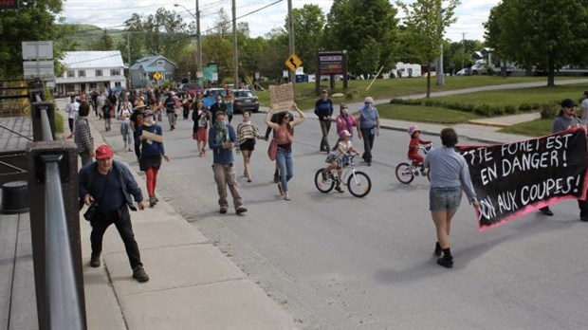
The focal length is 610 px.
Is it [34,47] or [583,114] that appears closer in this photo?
[583,114]

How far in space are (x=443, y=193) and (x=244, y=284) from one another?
2685 mm

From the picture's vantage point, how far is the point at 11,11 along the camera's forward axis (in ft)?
90.5

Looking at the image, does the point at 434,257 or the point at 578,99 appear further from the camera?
the point at 578,99

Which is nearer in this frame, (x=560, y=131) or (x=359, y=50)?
(x=560, y=131)

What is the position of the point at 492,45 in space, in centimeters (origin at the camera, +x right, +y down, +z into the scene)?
(2400, -1438, 7344)

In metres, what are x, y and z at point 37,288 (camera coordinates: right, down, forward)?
(-1.88, 0.91, 4.46)

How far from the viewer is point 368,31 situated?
6844 centimetres

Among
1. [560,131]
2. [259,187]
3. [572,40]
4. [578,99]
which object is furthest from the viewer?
[572,40]

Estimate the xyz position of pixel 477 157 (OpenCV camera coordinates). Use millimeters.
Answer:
(2724, -106, 9023)

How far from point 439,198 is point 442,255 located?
33.3 inches

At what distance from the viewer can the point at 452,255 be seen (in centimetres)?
809

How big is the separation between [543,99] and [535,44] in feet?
33.6

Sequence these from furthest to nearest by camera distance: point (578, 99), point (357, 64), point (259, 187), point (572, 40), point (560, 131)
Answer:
1. point (357, 64)
2. point (572, 40)
3. point (578, 99)
4. point (259, 187)
5. point (560, 131)

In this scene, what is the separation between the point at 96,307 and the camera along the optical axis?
20.7 feet

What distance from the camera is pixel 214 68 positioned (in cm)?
6412

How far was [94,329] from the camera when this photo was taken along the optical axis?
5719 millimetres

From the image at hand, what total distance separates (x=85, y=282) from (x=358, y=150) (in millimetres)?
12548

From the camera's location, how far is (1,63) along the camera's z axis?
28562 mm

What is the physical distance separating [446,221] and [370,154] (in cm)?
835

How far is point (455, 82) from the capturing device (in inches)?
1911

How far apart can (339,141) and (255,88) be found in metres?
65.2

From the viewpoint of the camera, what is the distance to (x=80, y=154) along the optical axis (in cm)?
1280
